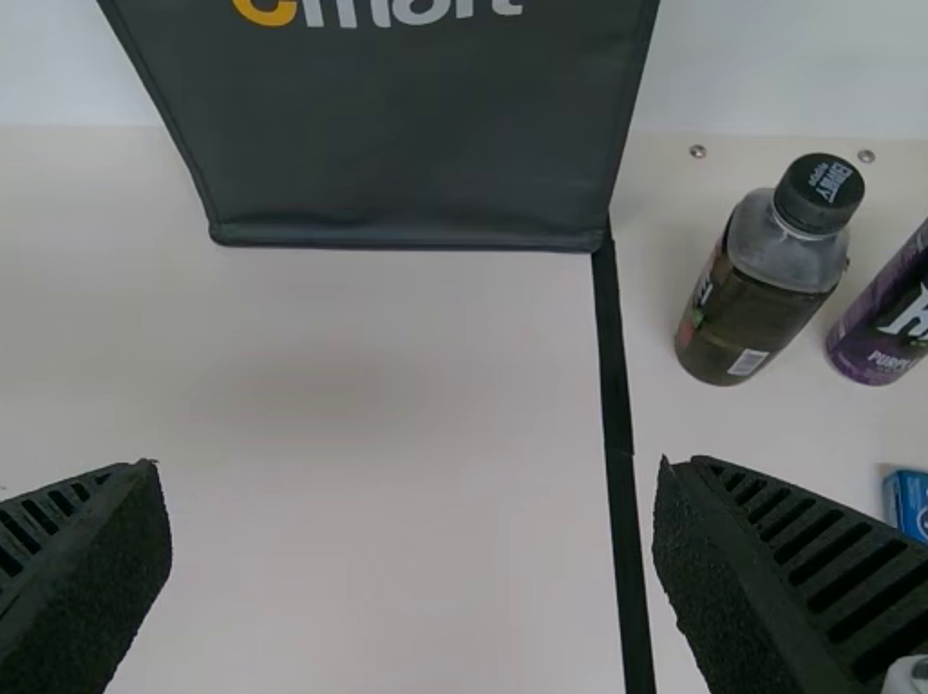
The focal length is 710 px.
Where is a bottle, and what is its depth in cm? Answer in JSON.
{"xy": [776, 262], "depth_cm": 38.2}
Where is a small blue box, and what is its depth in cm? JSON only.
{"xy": [921, 501], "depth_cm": 43.9}
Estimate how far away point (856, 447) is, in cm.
47.7
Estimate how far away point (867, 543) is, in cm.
8.4
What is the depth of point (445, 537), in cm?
44.9
